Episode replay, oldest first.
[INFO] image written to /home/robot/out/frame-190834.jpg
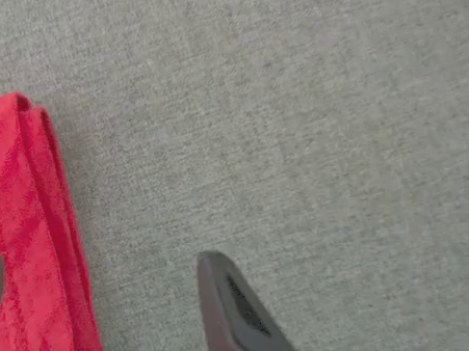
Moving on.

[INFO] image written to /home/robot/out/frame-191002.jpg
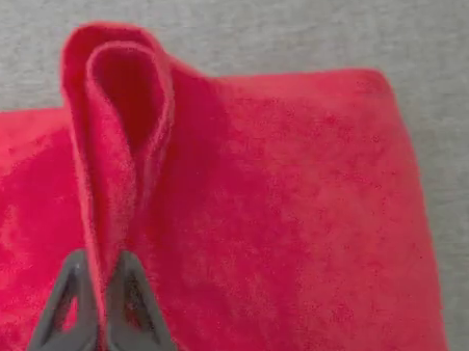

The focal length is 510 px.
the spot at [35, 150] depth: 146 millimetres
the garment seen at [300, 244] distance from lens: 147 millimetres
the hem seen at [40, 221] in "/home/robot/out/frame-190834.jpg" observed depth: 126 millimetres
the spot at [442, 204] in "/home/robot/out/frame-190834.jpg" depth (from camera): 156 millimetres
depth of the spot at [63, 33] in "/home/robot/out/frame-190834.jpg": 157 millimetres
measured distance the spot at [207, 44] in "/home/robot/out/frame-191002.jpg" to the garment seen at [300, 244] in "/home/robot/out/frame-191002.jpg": 69 millimetres
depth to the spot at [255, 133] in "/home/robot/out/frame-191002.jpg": 149 millimetres
